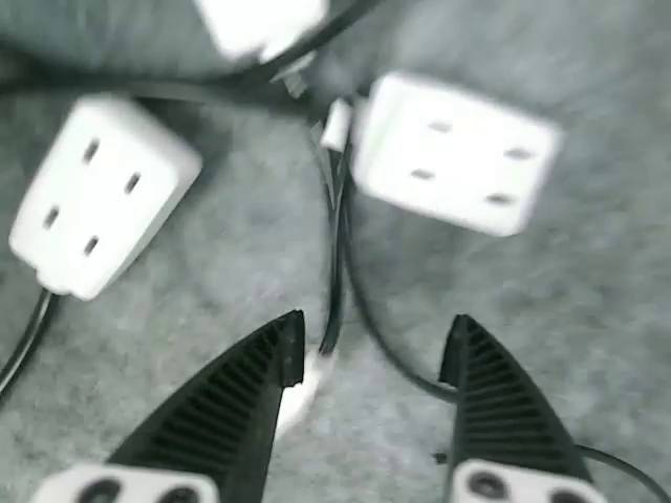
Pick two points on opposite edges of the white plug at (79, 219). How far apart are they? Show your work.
Actual size: about 5.4 cm
Opposite edges: (38, 277), (152, 117)
Apparent size = sqrt((152 - 38)^2 + (277 - 117)^2) = 196 px
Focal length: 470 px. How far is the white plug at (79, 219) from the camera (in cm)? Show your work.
Depth = focal length * actual size / apparent size = 470 * 5.4 / 196 = 12.9 cm
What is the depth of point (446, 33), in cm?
13.1
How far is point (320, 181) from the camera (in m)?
0.142
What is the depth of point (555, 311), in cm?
15.7
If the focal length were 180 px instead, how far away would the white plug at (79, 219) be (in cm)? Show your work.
Depth = focal length * actual size / apparent size = 180 * 5.4 / 196 = 5.0 cm
